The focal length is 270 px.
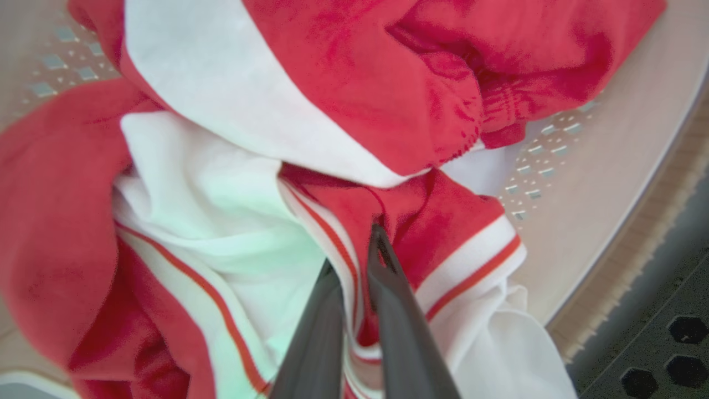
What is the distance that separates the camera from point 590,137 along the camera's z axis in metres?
0.111

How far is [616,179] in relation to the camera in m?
0.095

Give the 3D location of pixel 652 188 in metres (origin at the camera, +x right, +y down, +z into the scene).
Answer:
(0.097, -0.007, 0.083)

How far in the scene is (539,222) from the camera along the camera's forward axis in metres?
0.119

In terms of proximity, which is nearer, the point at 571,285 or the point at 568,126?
the point at 571,285

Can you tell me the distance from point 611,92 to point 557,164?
0.116ft

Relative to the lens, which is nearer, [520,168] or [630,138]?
[630,138]

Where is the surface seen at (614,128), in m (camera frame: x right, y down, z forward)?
(0.103, -0.033, 0.103)

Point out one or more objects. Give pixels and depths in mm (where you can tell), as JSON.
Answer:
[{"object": "basket", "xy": [604, 182], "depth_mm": 99}, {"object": "red jersey", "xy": [343, 100]}]

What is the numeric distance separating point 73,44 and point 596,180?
227 mm

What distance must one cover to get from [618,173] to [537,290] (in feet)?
0.172

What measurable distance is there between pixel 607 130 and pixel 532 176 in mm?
35

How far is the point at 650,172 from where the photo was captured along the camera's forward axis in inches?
3.35

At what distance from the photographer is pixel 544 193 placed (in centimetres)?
12.2

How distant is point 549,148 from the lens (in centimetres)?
13.0

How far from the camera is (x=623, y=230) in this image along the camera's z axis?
86 millimetres

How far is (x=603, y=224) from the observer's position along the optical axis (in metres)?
0.093
